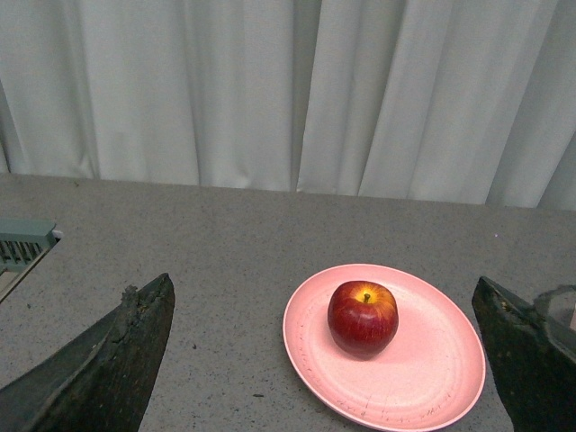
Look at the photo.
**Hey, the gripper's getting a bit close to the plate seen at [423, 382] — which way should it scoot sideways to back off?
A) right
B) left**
B

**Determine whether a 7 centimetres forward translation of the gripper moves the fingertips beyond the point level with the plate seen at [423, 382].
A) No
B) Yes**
A

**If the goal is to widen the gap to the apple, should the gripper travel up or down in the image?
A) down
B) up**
B

